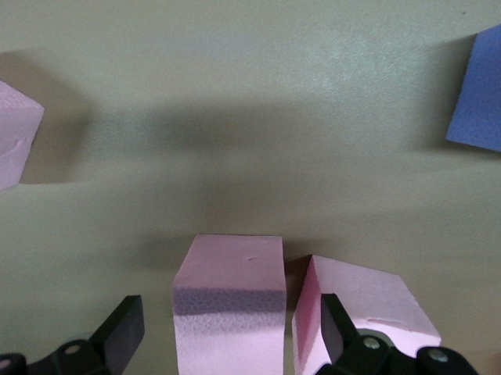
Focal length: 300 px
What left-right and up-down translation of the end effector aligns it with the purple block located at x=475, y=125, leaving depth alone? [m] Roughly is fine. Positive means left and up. (-0.13, 0.09)
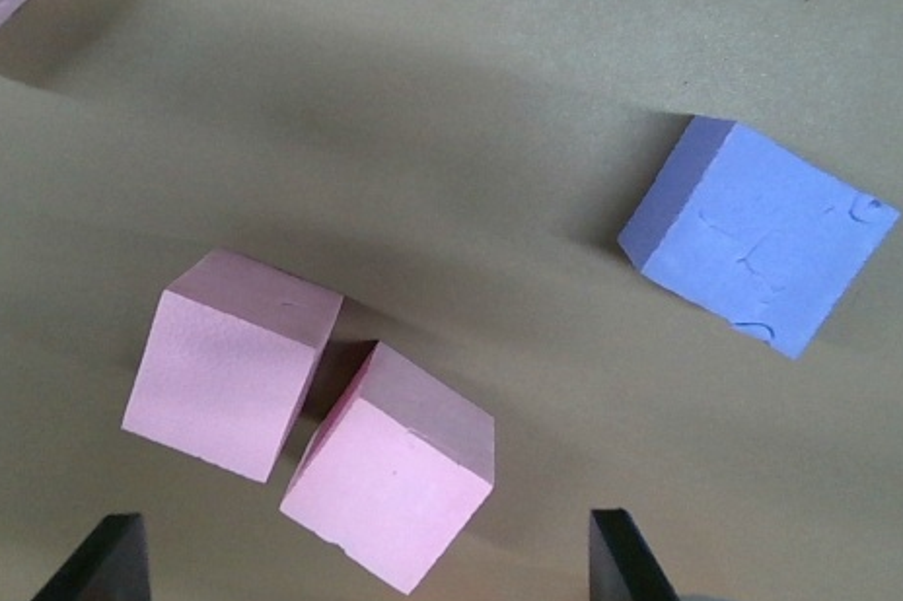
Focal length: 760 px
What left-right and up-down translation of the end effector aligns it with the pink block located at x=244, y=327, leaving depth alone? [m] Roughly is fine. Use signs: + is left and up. (0.05, 0.02)
